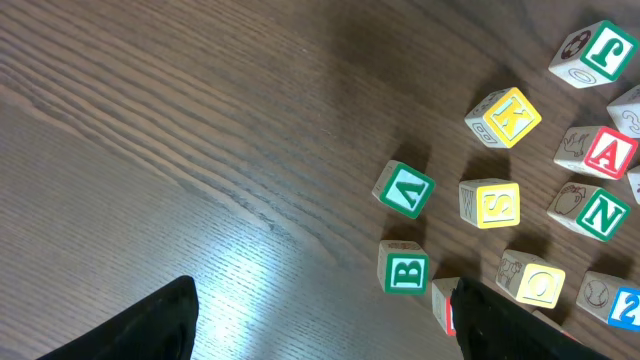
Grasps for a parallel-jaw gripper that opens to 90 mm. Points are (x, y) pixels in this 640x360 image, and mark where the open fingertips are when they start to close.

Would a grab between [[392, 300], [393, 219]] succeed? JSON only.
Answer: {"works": true}

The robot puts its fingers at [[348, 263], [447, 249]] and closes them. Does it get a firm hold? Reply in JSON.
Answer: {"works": true}

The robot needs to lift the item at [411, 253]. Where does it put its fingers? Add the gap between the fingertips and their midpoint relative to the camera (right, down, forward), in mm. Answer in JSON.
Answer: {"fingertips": [[364, 260], [431, 261]], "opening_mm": 53, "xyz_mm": [59, 63, 252]}

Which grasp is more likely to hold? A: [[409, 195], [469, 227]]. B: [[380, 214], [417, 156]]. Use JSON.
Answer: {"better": "B", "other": "finger_hits_object"}

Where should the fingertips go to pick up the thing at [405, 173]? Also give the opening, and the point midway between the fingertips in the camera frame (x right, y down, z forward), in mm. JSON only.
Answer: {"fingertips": [[368, 169], [429, 202]], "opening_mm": 54, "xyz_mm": [58, 4, 245]}

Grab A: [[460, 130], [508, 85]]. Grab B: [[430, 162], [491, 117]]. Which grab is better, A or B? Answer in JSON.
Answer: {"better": "A", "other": "finger_hits_object"}

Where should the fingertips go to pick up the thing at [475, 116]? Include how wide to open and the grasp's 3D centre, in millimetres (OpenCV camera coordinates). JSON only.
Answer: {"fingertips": [[494, 169], [497, 69]], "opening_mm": 74, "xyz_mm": [129, -44, 240]}

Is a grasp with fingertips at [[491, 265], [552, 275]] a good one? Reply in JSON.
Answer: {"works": true}

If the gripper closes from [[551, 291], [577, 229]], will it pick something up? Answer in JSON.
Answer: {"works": false, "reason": "slips"}

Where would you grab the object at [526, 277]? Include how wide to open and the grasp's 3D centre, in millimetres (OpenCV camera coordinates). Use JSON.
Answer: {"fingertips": [[500, 300], [522, 238]], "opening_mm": 53, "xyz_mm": [149, 70, 254]}

